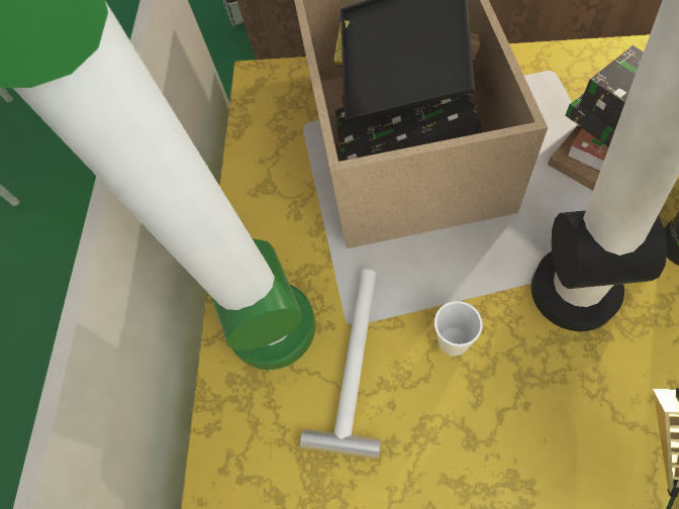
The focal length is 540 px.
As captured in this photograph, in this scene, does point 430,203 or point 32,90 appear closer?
point 32,90

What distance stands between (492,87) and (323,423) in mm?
590

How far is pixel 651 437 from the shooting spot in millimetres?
723

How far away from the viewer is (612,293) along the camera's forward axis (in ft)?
2.58

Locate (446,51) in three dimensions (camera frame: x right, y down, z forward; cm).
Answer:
(15.7, -29.9, 78.4)

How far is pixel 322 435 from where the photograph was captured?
0.75 meters

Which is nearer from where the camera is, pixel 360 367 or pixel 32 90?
pixel 32 90

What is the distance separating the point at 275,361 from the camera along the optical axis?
2.626 feet

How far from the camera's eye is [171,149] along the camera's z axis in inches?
17.02

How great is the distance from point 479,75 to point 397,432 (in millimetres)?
607

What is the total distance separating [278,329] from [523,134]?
42.4cm

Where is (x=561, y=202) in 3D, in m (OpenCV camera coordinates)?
(0.383, -0.090, 0.908)

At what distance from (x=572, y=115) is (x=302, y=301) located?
22.10 inches

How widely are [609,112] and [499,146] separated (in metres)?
0.26

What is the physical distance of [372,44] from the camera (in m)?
0.85

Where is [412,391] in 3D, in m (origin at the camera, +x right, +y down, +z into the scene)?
(0.109, 0.202, 0.790)

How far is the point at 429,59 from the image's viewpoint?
0.80m

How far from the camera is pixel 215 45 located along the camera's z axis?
7.635 feet

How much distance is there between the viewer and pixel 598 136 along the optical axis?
35.04 inches

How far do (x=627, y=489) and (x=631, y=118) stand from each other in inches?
19.40
